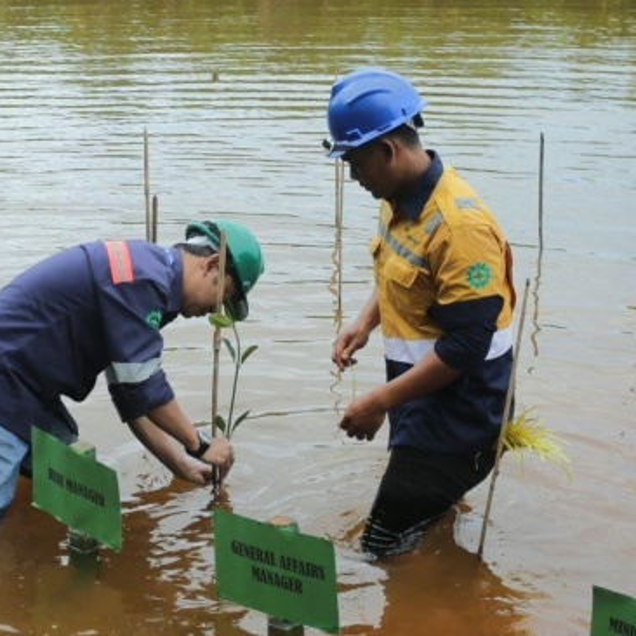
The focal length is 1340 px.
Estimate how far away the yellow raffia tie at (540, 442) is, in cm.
496.9
